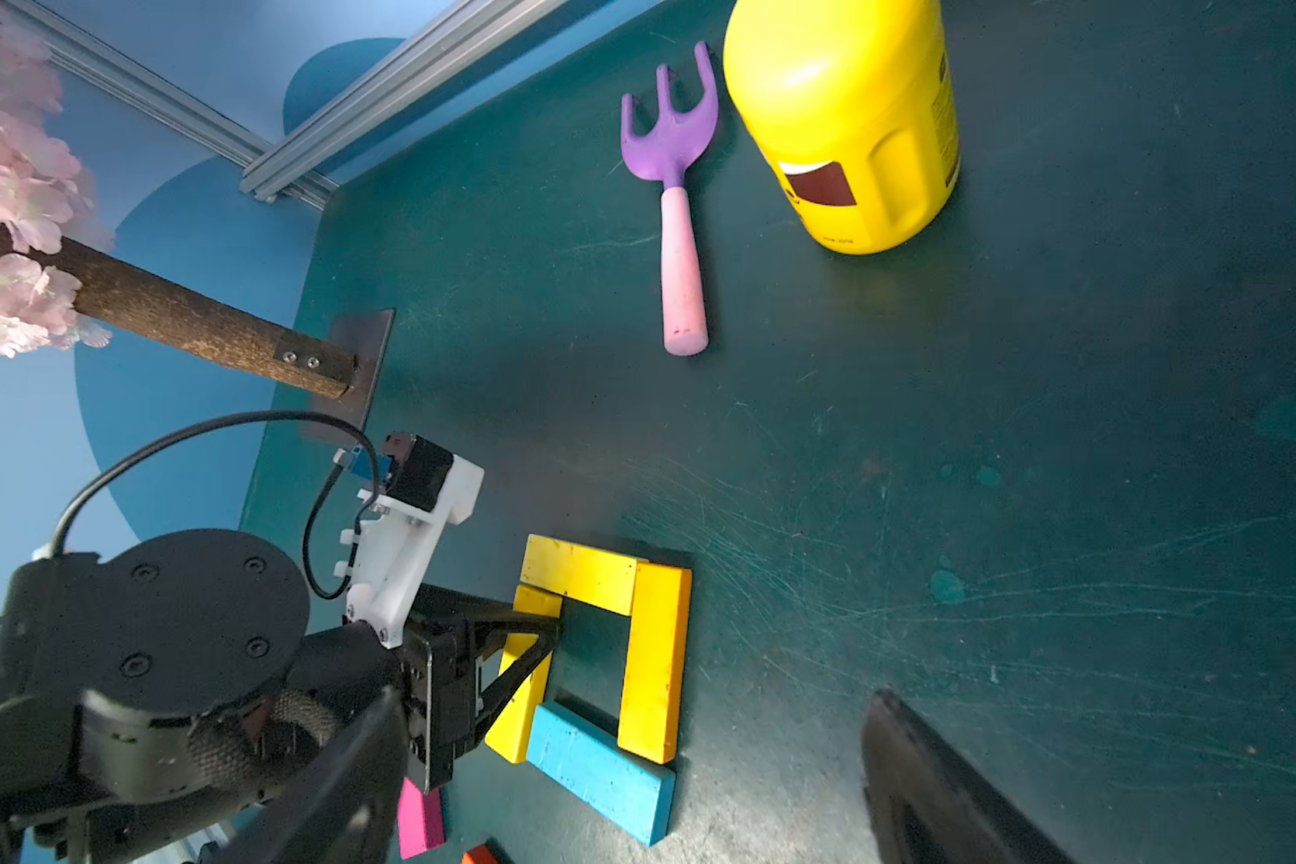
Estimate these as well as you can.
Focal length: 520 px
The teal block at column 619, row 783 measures 3.3 centimetres across.
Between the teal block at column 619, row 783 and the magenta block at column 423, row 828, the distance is 16.8 centimetres.
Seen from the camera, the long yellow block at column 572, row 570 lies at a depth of 32.1 centimetres.
